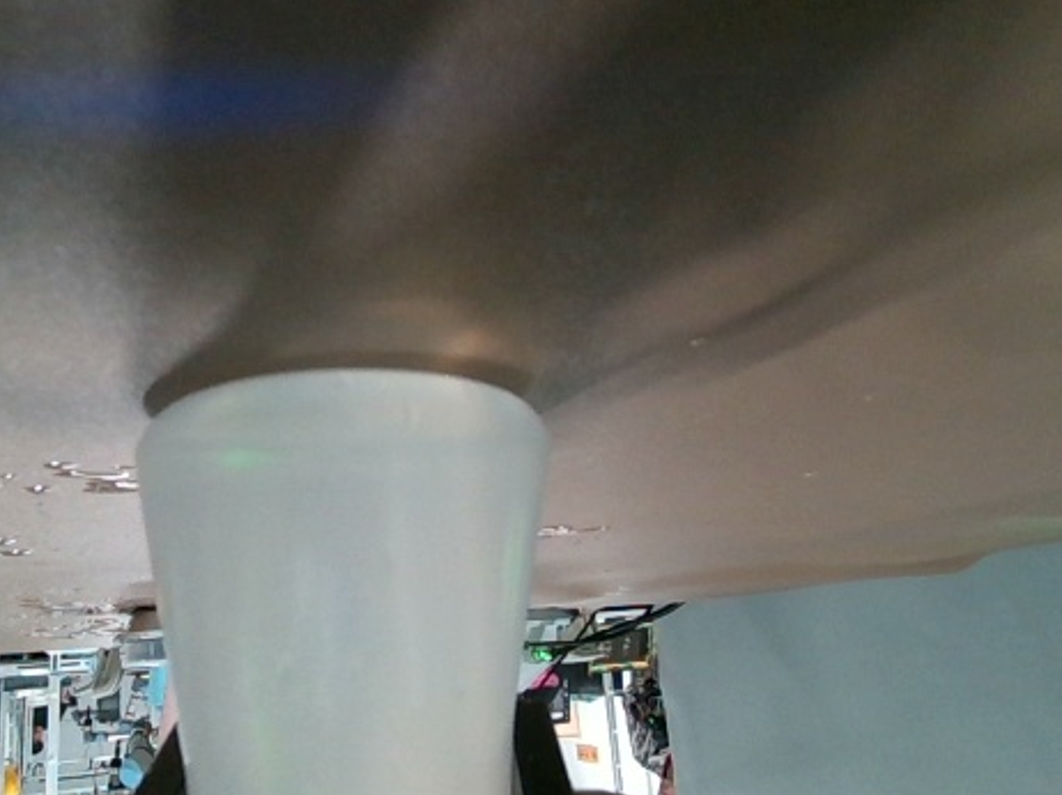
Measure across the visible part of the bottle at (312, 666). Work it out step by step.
Physical size ≈ 5.1 cm
Edge pixels: (171, 666), (518, 666)
Size in the image = 518 - 171 = 347 px
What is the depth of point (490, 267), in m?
0.099
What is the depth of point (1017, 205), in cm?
9.2
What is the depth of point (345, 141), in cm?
7.3
